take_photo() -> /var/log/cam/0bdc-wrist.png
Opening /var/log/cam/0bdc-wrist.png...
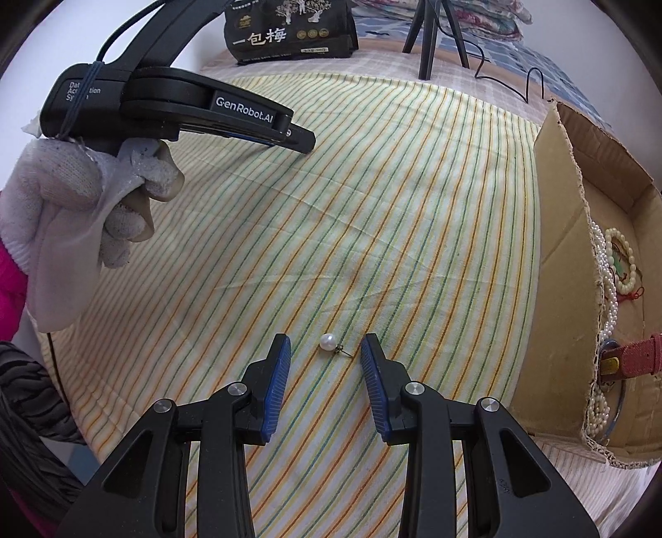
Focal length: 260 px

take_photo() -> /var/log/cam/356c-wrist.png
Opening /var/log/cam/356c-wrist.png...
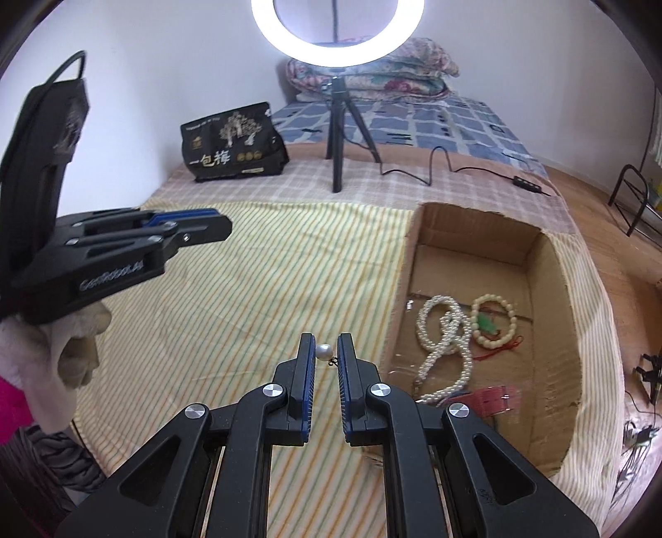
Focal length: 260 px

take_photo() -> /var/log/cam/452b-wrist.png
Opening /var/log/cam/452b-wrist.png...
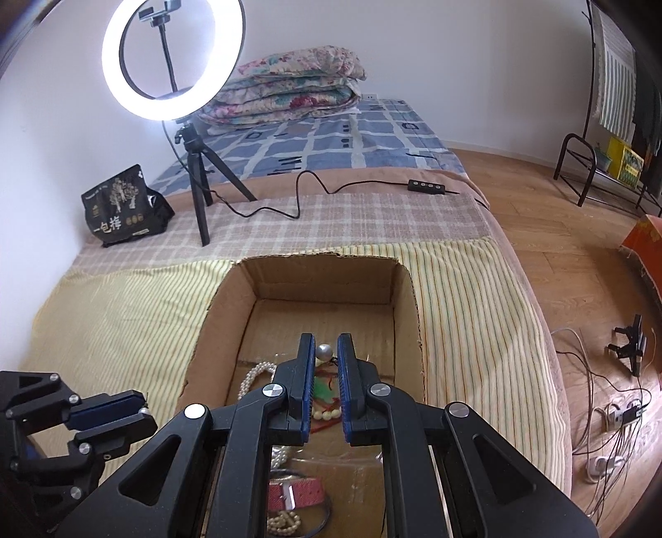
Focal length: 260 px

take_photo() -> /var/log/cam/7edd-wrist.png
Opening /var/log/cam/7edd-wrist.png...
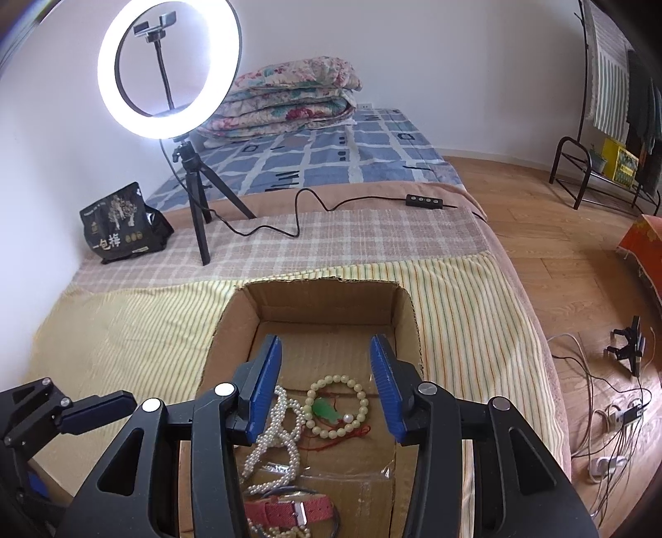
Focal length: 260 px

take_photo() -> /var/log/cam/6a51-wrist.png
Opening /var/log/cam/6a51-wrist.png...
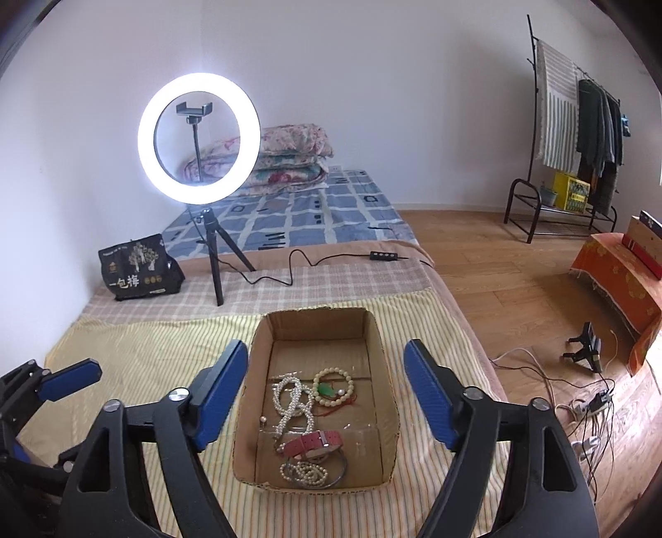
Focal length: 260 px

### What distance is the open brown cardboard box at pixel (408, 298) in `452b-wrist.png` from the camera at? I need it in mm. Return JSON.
{"result_mm": 205}

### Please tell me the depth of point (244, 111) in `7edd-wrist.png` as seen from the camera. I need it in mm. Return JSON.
{"result_mm": 880}

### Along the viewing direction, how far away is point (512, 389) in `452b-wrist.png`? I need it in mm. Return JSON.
{"result_mm": 178}

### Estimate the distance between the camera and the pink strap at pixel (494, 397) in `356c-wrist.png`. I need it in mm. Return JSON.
{"result_mm": 127}

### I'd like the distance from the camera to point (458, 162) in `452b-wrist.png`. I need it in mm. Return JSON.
{"result_mm": 528}

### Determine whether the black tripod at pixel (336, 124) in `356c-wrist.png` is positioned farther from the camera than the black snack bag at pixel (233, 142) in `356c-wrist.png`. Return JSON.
{"result": false}

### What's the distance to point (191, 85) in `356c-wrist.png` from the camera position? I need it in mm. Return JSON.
{"result_mm": 524}

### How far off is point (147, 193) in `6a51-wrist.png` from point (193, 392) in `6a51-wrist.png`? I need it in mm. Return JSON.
{"result_mm": 1112}

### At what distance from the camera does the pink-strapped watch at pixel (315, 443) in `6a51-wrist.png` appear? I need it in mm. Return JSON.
{"result_mm": 220}

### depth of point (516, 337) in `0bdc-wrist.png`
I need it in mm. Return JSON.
{"result_mm": 109}

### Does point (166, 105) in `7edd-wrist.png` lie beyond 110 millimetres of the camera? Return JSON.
{"result": true}

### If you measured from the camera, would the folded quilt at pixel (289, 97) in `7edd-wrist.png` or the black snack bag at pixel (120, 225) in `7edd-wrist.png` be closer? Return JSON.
{"result": "black snack bag"}

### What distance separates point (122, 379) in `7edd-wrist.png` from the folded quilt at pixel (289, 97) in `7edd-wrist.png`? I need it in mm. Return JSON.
{"result_mm": 1058}

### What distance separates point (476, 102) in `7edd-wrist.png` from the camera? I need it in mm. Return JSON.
{"result_mm": 1077}

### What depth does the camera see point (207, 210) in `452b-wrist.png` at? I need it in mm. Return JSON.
{"result_mm": 456}

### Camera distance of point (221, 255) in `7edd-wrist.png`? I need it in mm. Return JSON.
{"result_mm": 400}

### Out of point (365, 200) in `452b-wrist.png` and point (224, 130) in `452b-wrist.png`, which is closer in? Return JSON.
{"result": "point (365, 200) in `452b-wrist.png`"}

